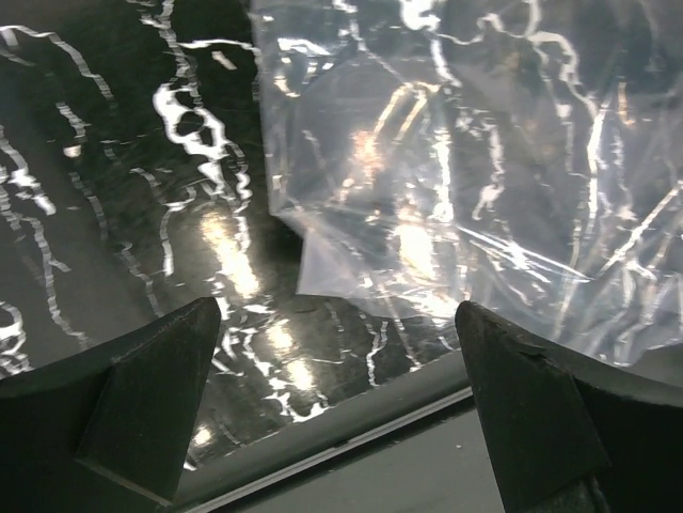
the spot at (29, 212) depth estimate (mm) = 219
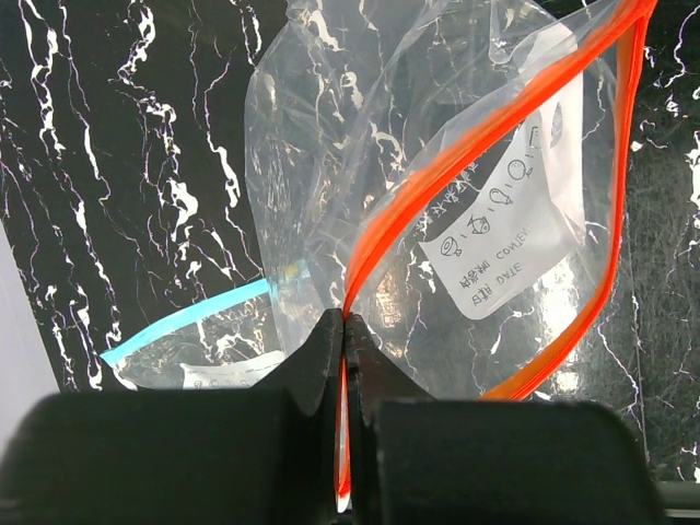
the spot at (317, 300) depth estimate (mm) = 372
